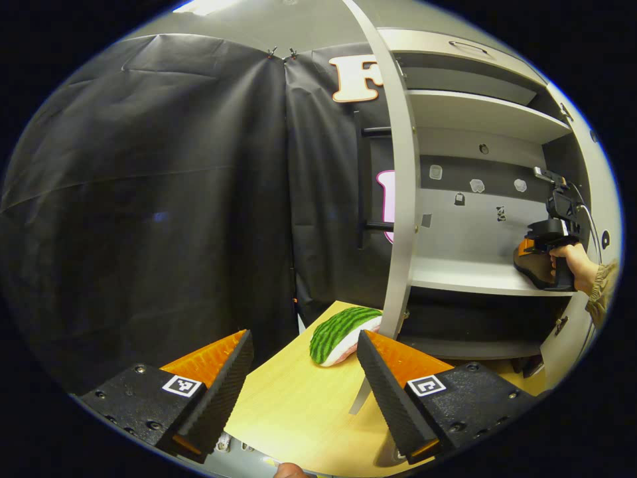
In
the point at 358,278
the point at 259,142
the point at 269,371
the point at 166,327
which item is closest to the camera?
the point at 166,327

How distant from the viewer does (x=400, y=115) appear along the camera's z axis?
0.439ft

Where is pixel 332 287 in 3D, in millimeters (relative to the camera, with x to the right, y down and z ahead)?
(54, 210, 797)

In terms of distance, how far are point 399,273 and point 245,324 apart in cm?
59.6

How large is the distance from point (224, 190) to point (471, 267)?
0.68m

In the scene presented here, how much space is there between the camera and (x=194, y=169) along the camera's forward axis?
43.7 cm

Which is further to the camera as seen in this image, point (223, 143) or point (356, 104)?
point (356, 104)

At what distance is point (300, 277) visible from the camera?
0.80 m

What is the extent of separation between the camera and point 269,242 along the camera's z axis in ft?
2.20

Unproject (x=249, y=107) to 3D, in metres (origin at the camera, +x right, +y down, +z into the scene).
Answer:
(-0.213, -0.484, 0.533)

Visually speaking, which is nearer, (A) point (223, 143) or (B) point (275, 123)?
(A) point (223, 143)

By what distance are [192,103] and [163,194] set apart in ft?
1.01

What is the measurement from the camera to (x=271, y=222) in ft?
2.20

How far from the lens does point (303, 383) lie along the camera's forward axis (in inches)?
16.97

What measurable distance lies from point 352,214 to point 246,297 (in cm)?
45.6

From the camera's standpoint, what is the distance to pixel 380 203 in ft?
2.10

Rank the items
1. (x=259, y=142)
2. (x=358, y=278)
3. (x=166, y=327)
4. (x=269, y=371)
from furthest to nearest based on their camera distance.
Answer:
(x=358, y=278) > (x=259, y=142) > (x=269, y=371) > (x=166, y=327)

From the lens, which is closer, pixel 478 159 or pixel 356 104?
pixel 478 159

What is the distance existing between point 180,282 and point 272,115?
0.67 meters

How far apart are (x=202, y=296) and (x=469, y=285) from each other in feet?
2.08

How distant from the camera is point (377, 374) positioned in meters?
0.09

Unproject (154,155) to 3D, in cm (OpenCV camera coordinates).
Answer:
(-38.2, -22.8, 35.3)

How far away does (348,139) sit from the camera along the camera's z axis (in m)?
0.64
